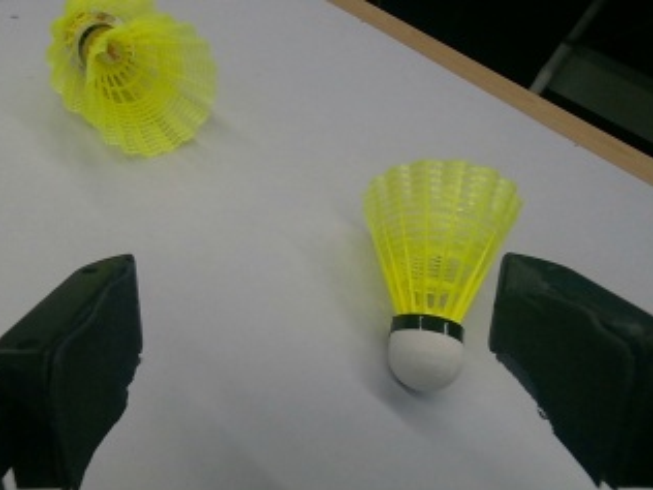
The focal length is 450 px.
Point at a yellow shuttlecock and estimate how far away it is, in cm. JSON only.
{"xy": [443, 205], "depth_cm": 16.6}
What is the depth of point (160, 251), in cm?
18.8
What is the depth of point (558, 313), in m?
0.077
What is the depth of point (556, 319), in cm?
7.7
